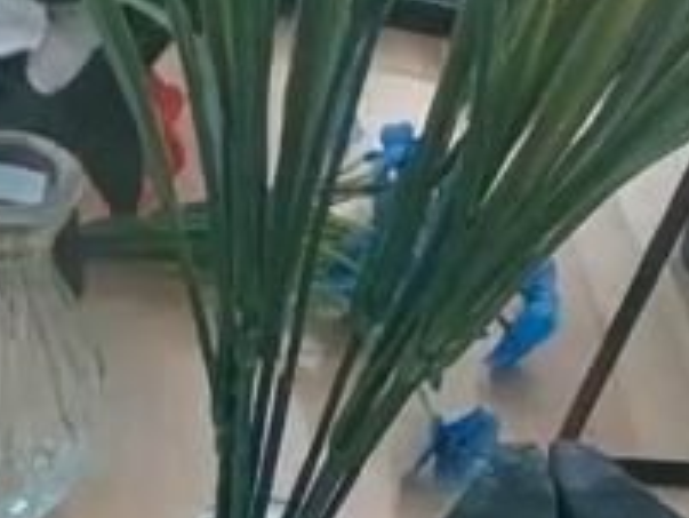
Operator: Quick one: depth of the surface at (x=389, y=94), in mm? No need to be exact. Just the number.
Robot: 584
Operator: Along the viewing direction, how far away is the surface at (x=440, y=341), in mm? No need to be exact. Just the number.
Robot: 182
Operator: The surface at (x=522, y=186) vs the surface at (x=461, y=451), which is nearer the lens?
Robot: surface at (x=522, y=186)
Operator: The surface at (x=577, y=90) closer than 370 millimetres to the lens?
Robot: Yep
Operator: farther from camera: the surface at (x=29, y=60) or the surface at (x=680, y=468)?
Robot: surface at (x=680, y=468)
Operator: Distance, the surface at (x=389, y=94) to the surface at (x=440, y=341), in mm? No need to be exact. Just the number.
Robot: 413
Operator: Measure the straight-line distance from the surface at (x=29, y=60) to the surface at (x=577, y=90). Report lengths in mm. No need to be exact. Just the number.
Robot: 211
